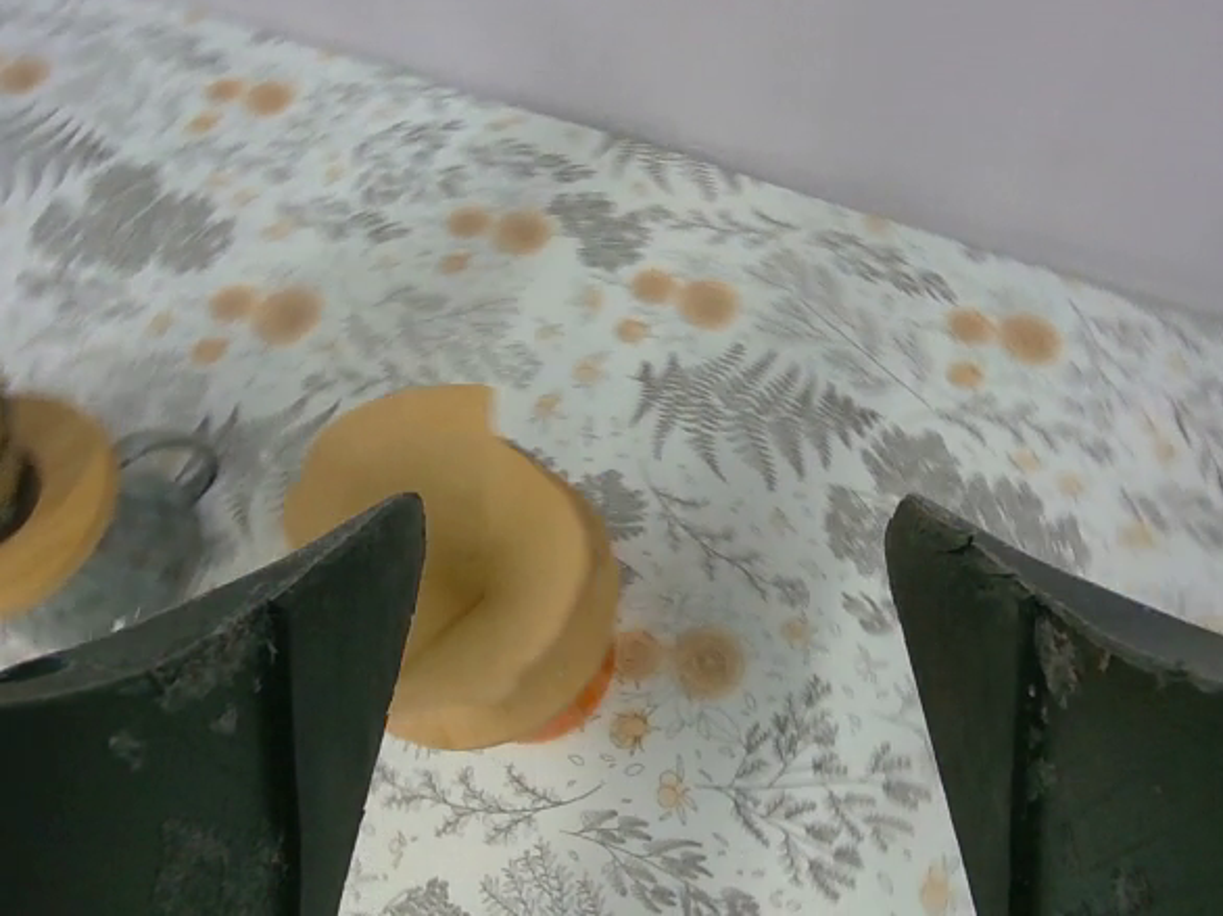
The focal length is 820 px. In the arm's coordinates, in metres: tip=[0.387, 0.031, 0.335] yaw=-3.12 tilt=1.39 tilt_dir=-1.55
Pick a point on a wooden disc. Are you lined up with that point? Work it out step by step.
Wooden disc: pixel (67, 445)
Spot straight below the gripper: (656, 748)
Error right in the image: about -0.286 m
Error up in the image: about 0.126 m
Image right, in the arm's axes = (cos(yaw), sin(yaw)) = (cos(-3.12), sin(-3.12)) = (-1.000, -0.022)
Image up, in the arm's axes = (-sin(yaw), cos(yaw)) = (0.022, -1.000)
Move = error right * image right + error up * image up = -0.286 * (-1.000, -0.022) + 0.126 * (0.022, -1.000) = (0.289, -0.120) m
Target = tip + move = (0.387, 0.031) + (0.289, -0.120) = (0.676, -0.089) m
Length of the move = sqrt(0.289^2 + (-0.120)^2) = 0.313 m
Lined up (within 0.02 m)? 0.313 >= 0.02, so no
